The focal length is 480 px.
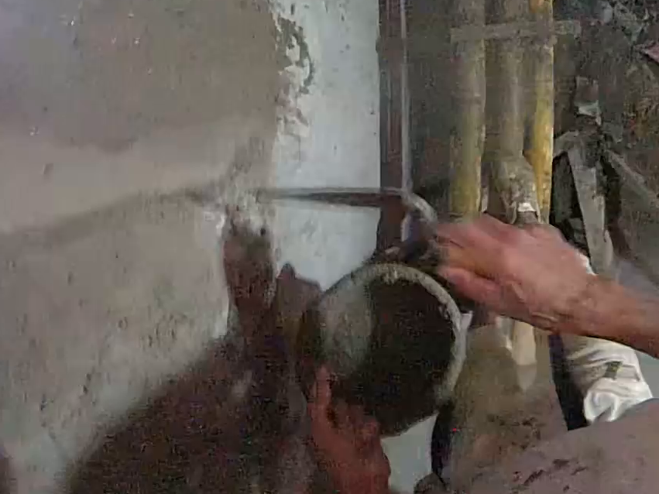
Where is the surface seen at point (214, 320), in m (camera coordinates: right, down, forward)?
(-0.153, 0.100, 0.620)

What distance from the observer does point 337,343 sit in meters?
0.737

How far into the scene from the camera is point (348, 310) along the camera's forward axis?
0.707 meters

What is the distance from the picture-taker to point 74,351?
14.22 inches

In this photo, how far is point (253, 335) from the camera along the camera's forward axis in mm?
723

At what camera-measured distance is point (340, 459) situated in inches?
31.38

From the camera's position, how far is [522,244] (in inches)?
14.24

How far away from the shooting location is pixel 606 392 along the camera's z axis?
0.472m

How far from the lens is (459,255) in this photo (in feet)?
1.302

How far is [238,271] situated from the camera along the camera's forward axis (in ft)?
2.218
